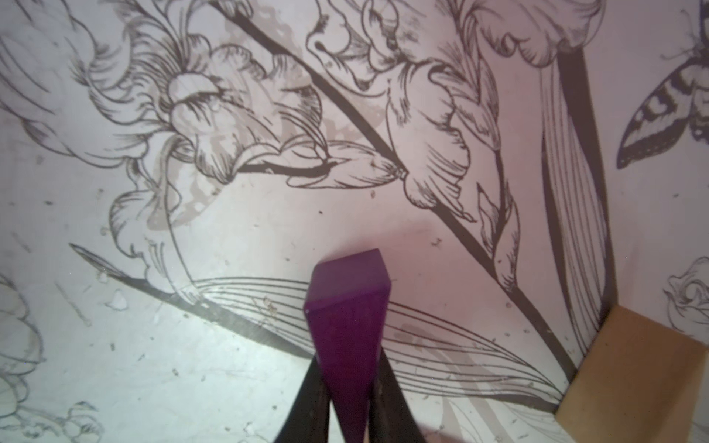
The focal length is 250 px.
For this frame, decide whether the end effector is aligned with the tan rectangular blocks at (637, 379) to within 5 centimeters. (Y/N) N
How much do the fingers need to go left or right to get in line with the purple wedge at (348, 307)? left: 0.1 centimeters
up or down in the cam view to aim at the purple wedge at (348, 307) up
